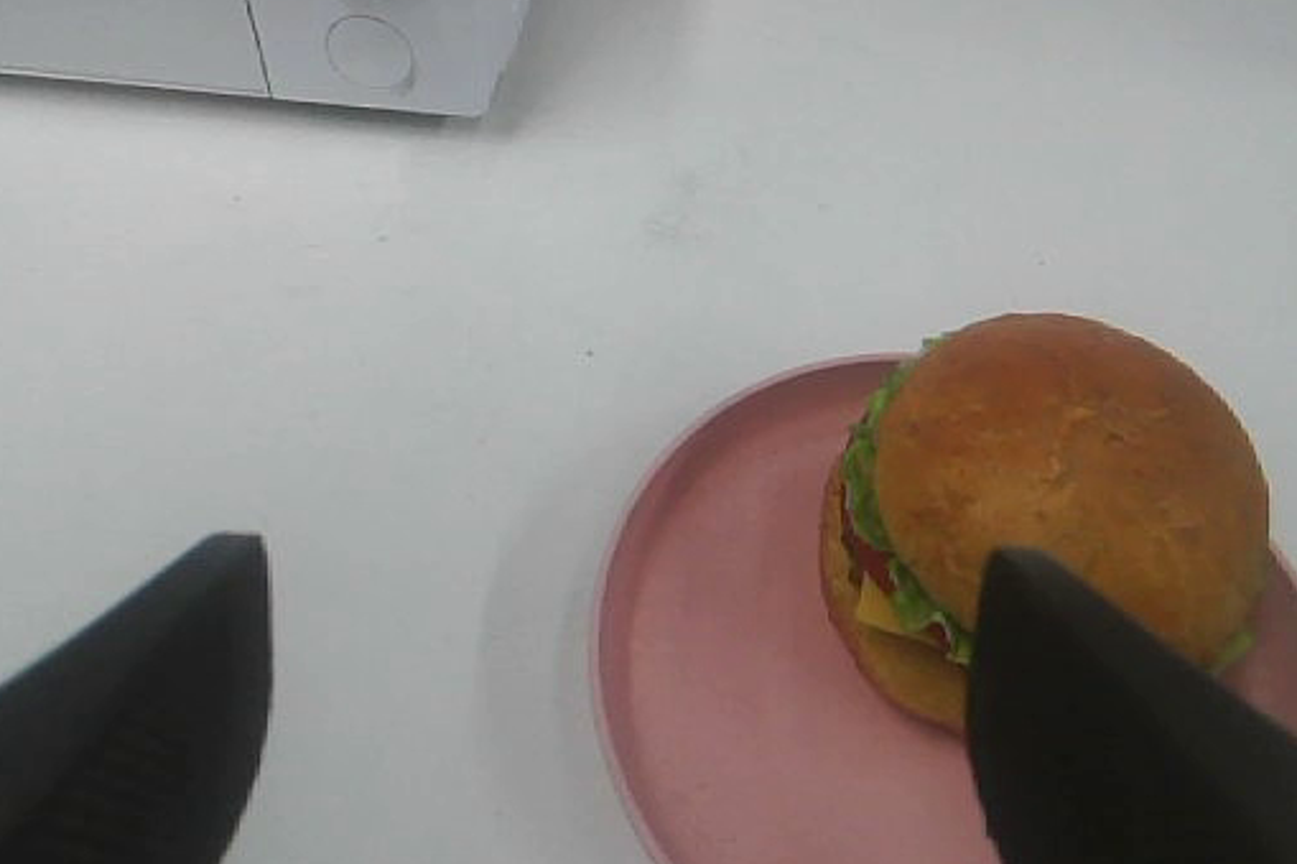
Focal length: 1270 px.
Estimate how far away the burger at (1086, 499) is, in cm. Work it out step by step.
Real size ≈ 11.8 cm
Edges: (825, 559), (1257, 461)
Size in pixels = √((1257 - 825)² + (559 - 461)²) = 443 px
Distance = focal length × real size / size in pixels = 1270 × 11.8 / 443 = 33.8 cm
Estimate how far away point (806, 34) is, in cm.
60.2
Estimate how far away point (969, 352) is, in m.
0.347
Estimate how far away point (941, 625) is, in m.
0.333
